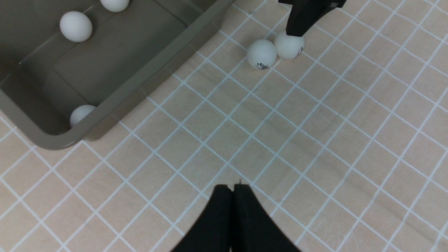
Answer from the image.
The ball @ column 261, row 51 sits 39.4 cm from the camera.
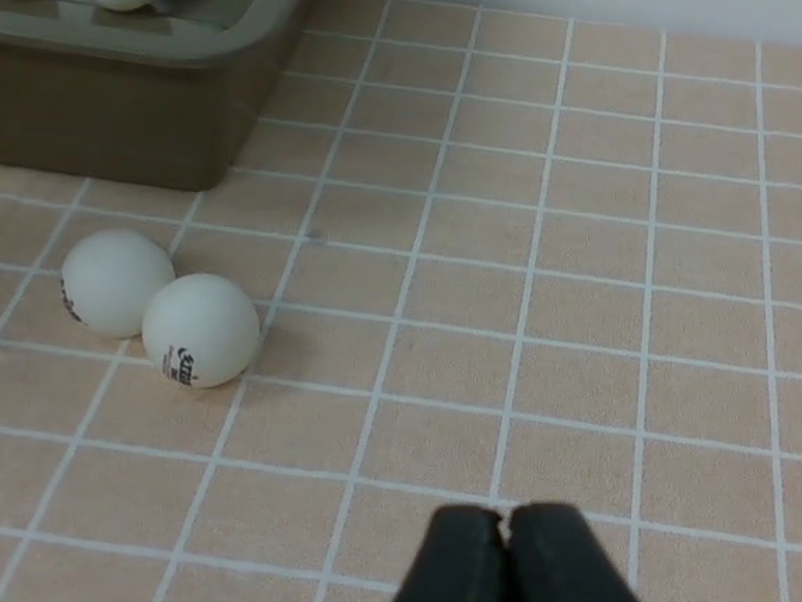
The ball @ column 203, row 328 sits 43.6 cm from the camera.
